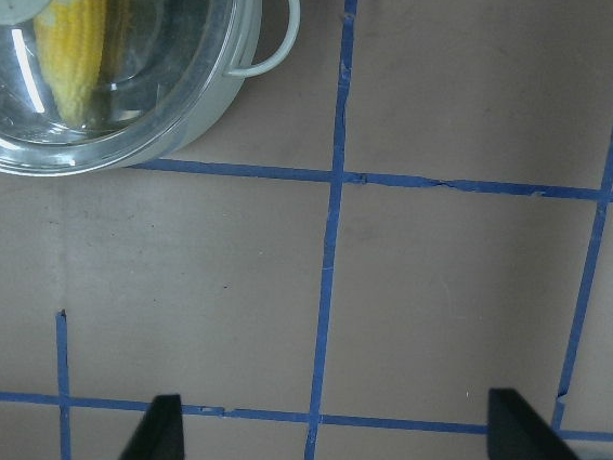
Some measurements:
Operator: Pixel (x=361, y=288) — depth? Answer in cm. Tell me briefly.
Robot: From where the picture was taken, pixel (x=361, y=288) is about 46.7 cm away.
Operator: Please give distance of pixel (x=361, y=288) from pixel (x=524, y=301). Answer in cm. Tell me briefly.
Robot: The estimated distance from pixel (x=524, y=301) to pixel (x=361, y=288) is 15.2 cm.
Operator: How far is pixel (x=495, y=86) to pixel (x=571, y=262)? Answer in cm. Tell me briefly.
Robot: The estimated distance from pixel (x=571, y=262) to pixel (x=495, y=86) is 17.6 cm.
Operator: I want to know how far pixel (x=411, y=340) is from pixel (x=305, y=280). Answer in cm. Tell me briefly.
Robot: A string stretched from pixel (x=411, y=340) to pixel (x=305, y=280) would measure 11.5 cm.
Operator: Along the viewing direction, how far away is pixel (x=305, y=280)? Answer in cm. Tell me briefly.
Robot: Along the camera's viewing axis, pixel (x=305, y=280) is 46.5 cm out.
